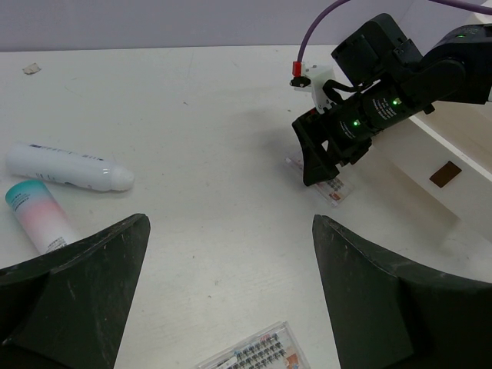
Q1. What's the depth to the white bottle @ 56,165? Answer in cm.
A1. 38.9

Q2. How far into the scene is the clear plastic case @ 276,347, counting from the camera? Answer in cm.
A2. 36.0

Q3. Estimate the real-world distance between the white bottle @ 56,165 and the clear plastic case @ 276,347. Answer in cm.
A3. 35.9

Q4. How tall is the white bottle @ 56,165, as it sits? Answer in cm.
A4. 4.1

